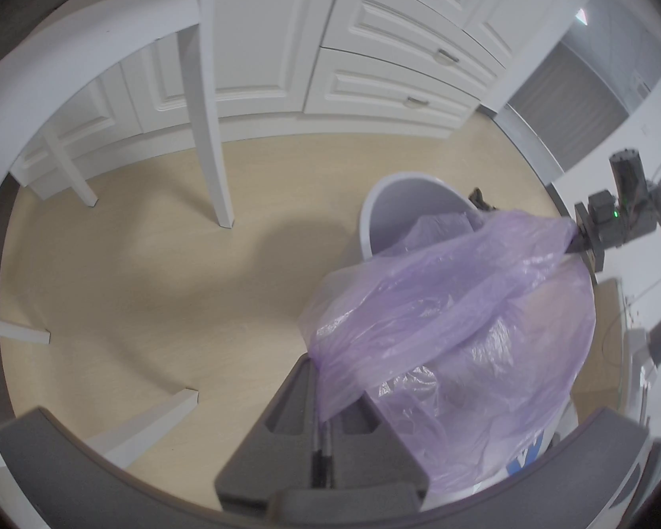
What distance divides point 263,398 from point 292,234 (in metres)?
0.318

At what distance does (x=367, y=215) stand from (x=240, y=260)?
0.281 m

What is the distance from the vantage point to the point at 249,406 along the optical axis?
0.962ft

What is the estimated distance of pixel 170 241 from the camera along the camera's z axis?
0.341m

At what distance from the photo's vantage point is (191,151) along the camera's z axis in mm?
419

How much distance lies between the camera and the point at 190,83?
0.414 ft

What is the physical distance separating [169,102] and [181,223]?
267 mm

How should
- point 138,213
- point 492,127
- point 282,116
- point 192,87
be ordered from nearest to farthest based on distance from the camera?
point 192,87 → point 138,213 → point 282,116 → point 492,127

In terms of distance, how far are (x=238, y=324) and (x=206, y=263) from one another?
0.430 feet

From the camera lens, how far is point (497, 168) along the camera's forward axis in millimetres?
977

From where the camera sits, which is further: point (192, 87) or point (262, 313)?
point (262, 313)

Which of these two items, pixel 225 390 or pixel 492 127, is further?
pixel 492 127

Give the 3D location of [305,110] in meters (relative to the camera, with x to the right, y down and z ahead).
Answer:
(-0.065, -0.407, 0.456)

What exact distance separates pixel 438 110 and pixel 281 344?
930mm

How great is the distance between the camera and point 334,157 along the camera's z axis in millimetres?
549

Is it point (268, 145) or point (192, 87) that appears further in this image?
point (268, 145)

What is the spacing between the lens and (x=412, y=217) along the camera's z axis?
30.8 cm

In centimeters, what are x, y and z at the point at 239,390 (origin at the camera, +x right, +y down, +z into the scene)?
(-14.9, 21.4, 29.8)

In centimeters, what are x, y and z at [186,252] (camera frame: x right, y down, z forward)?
(-27.8, -1.9, 34.5)

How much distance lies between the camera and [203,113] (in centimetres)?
16.2

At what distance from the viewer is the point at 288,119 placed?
1.550ft

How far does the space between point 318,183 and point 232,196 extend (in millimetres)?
215

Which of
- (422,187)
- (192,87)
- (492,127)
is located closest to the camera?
(192,87)
